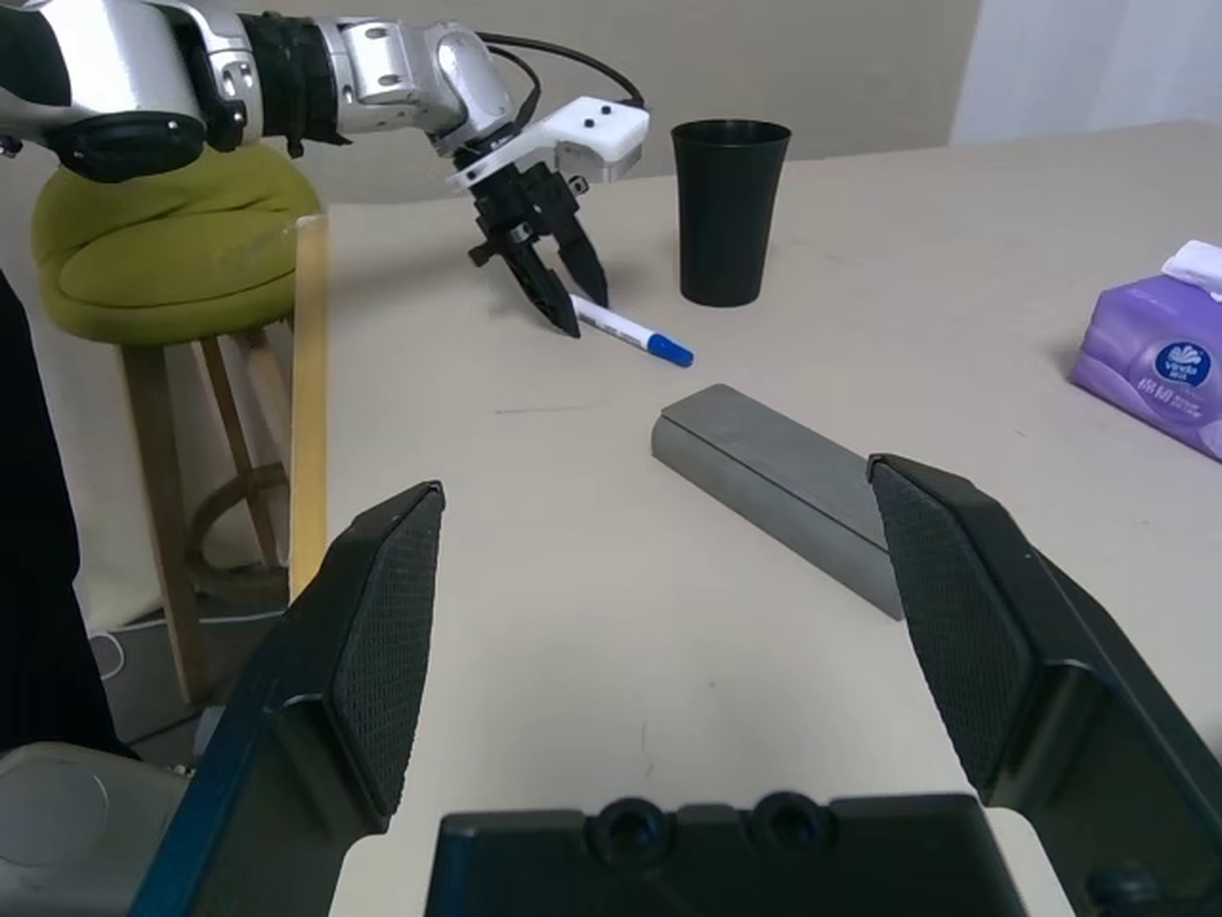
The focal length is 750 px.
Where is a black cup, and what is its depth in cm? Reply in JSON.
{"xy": [728, 161], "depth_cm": 49.9}
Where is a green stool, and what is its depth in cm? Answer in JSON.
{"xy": [155, 262], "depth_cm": 85.2}
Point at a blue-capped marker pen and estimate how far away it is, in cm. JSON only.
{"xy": [604, 319], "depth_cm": 53.4}
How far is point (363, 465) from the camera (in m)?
0.410
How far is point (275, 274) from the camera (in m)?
0.853
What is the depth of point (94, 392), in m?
1.088
